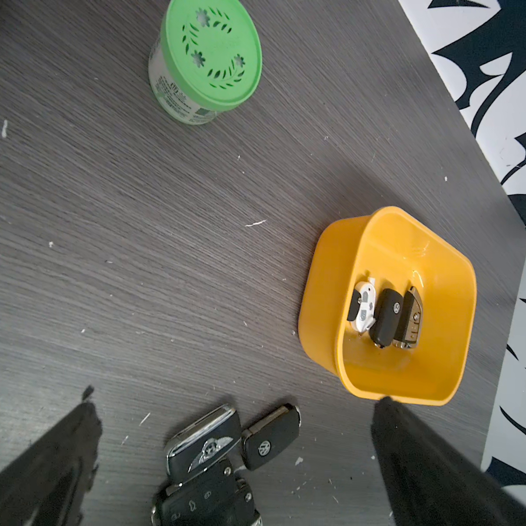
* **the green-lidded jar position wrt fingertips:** 1.8 centimeters left, 10.3 centimeters up, 15.0 centimeters forward
